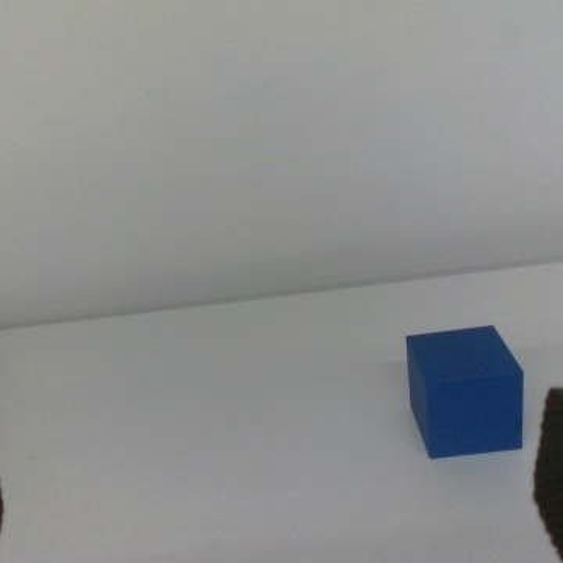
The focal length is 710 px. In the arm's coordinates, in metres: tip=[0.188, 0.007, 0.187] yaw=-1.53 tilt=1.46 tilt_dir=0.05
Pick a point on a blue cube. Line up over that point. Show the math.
Blue cube: at (465, 372)
Going straight down, the gripper lands: below the image
Gap right in the image ≈ 0.102 m
Gap up in the image ≈ 0.215 m
Image right, in the arm's axes = (cos(yaw), sin(yaw)) = (cos(-1.53), sin(-1.53)) = (0.041, -0.999)
Image up, in the arm's axes = (-sin(yaw), cos(yaw)) = (0.999, 0.041)
Move = gap right · image right + gap up · image up = 0.102 · (0.041, -0.999) + 0.215 · (0.999, 0.041) = (0.219, -0.093) m
New position = tip + move = (0.188, 0.007) + (0.219, -0.093) = (0.407, -0.086) m
Length of the move = √(0.219² + (-0.093)²) = 0.238 m
Lined up to begin with (within 0.02 m)? 0.238 ≥ 0.02, so no
